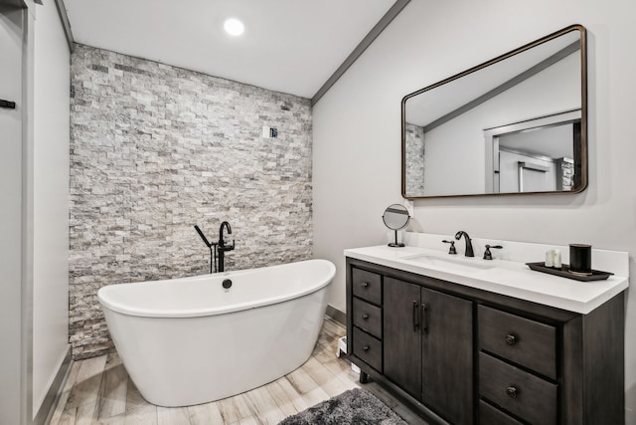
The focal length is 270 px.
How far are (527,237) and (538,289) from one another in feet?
1.91

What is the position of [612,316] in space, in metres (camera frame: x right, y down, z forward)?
(1.17, 0.41, 1.09)

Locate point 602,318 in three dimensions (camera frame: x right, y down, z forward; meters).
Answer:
(1.06, 0.40, 1.01)

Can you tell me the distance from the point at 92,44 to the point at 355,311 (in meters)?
2.95

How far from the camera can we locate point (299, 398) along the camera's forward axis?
5.75 ft

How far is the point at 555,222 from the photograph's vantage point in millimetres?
1371

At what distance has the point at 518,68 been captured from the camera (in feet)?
4.93

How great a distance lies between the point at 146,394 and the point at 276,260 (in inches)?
64.5

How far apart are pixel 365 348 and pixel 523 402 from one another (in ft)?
2.96

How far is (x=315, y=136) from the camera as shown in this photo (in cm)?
331

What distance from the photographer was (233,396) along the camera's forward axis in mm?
1787

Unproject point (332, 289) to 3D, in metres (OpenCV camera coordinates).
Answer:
(0.16, 0.83, 2.98)

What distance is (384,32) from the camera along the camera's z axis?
2.35 metres

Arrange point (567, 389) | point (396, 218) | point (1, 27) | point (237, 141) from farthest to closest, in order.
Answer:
point (237, 141), point (396, 218), point (1, 27), point (567, 389)

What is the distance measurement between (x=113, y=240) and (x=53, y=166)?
0.76 metres

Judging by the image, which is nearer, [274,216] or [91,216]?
[91,216]

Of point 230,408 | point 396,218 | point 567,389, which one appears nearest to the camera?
point 567,389

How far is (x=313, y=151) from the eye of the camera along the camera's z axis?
335 cm

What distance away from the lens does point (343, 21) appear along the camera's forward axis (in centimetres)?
228

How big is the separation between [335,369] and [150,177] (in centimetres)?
224

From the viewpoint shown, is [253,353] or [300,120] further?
[300,120]

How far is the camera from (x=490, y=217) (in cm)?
164
